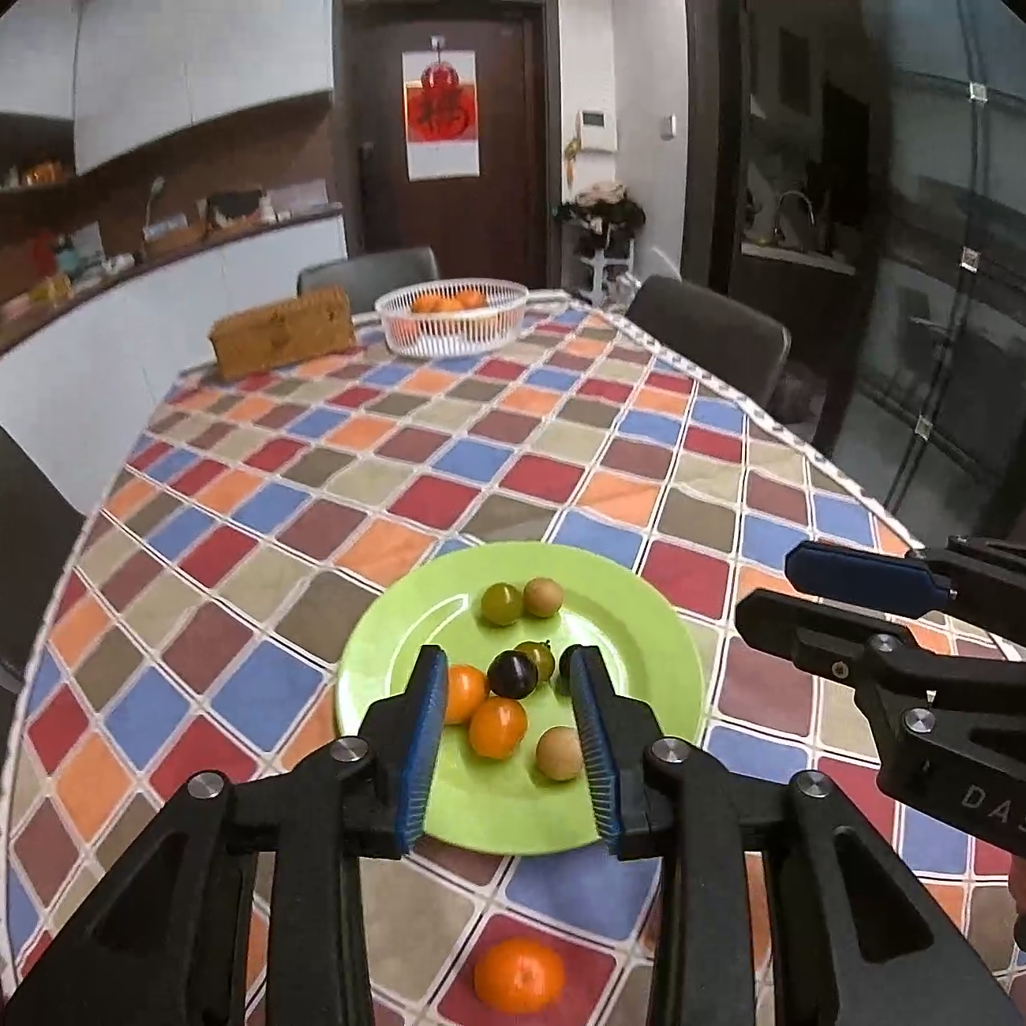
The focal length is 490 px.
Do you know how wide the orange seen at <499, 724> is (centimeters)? 3.0
